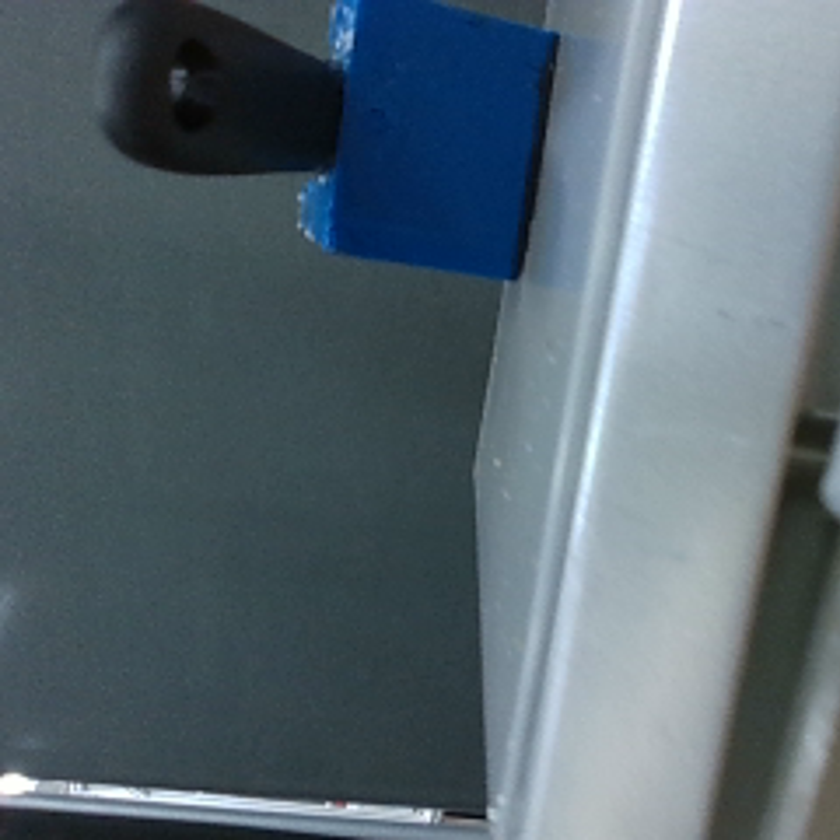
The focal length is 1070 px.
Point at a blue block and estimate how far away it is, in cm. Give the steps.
Position in the image: (428, 183)
Edges: (343, 120), (536, 151)
Apparent size = √((536 - 343)² + (151 - 120)²) = 195 px
True size ≈ 3.8 cm
Distance = focal length × true size / apparent size = 1070 × 3.8 / 195 = 20.9 cm
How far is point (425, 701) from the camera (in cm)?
64.9
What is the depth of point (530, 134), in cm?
21.2
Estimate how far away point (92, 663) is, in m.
0.615
